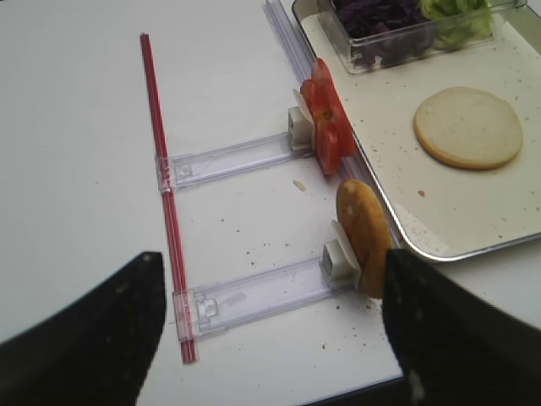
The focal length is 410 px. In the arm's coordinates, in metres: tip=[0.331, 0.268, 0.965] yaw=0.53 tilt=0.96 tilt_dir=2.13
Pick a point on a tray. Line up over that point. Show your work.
Tray: at (453, 215)
Spot straight below the gripper: (281, 385)
Offset right in the picture ≈ 0.150 m
Offset up in the picture ≈ 0.130 m
Picture right, in the arm's axes = (cos(yaw), sin(yaw)) = (cos(0.53), sin(0.53)) = (0.863, 0.506)
Picture up, in the arm's axes = (-sin(yaw), cos(yaw)) = (-0.506, 0.863)
Move = offset right × picture right + offset up × picture up = 0.150 × (0.863, 0.506) + 0.130 × (-0.506, 0.863) = (0.064, 0.188) m
New position = tip + move = (0.331, 0.268) + (0.064, 0.188) = (0.395, 0.456) m
Distance to move = √(0.064² + 0.188²) = 0.199 m
Lined up to begin with (within 0.02 m)? 0.199 ≥ 0.02, so no
